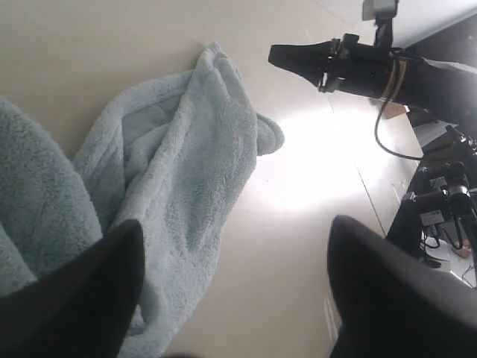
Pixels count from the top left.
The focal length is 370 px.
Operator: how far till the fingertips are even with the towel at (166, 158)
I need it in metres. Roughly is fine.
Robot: Still 0.19 metres.
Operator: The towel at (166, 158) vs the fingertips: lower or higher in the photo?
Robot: The towel at (166, 158) is higher in the photo.
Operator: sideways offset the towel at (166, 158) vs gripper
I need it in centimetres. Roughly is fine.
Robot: About 6 centimetres left, I think.
